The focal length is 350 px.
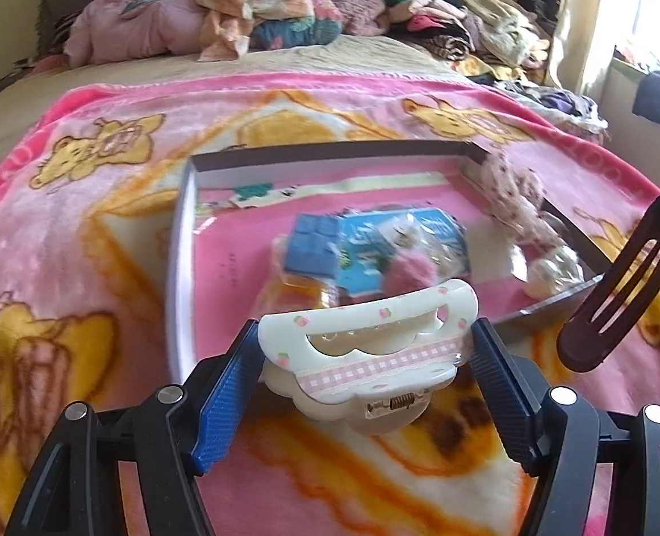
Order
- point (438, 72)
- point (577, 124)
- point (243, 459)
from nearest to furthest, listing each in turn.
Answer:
point (243, 459), point (438, 72), point (577, 124)

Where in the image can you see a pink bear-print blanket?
(53, 275)

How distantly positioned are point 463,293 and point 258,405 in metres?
0.119

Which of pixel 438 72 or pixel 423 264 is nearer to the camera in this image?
pixel 423 264

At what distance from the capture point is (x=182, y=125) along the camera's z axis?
425 millimetres

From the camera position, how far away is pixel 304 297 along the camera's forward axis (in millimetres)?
204

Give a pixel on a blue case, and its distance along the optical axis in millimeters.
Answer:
(314,247), 195 millimeters

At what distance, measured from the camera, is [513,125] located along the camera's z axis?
521 mm

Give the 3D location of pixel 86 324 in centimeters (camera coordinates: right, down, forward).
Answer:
(-16.5, 4.1, 19.2)

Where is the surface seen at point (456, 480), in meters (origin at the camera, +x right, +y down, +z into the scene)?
(0.061, 0.110, 0.146)

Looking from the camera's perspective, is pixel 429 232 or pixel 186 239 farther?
pixel 429 232

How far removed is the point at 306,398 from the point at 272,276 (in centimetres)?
13.0

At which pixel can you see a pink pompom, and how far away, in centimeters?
(411, 275), 19.6 centimeters

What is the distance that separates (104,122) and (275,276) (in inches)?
18.22

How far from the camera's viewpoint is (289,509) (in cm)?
13.4

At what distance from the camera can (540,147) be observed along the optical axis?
458 mm

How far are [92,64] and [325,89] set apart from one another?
115.7 centimetres

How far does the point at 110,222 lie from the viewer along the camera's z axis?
0.870ft

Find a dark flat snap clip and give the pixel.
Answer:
[615, 298]

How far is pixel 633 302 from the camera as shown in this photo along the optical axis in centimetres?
12.3

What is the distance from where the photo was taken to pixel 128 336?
0.192 m

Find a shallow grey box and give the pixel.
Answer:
(184, 275)
